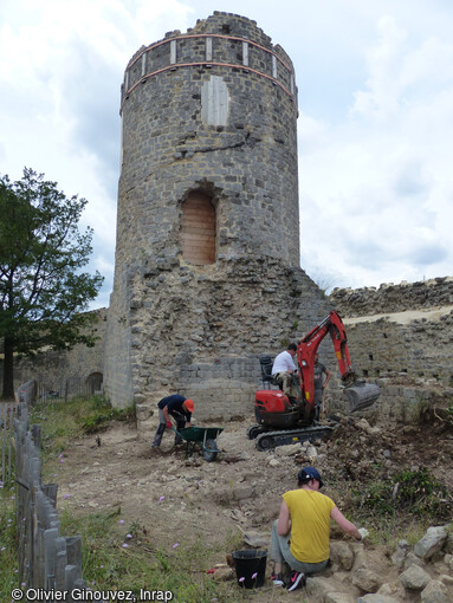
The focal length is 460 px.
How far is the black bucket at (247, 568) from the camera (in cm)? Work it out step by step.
Edges: (249, 548), (249, 588)
Physical size ≈ 31.5 cm
Size in the image = 588 − 548 = 40 px
Depth = focal length × physical size ÷ size in the image = 460 × 31.5 ÷ 40 = 362.2 cm
